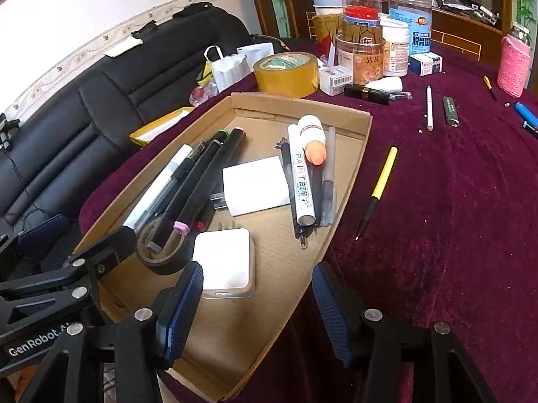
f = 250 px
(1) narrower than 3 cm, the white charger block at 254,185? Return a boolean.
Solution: False
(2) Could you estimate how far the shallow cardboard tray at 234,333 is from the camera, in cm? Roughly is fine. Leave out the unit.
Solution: 16
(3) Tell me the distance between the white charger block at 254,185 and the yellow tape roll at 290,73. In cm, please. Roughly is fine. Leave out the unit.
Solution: 22
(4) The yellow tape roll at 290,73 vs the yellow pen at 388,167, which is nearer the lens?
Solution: yellow pen
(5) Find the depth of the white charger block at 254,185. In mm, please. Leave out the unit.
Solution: 217
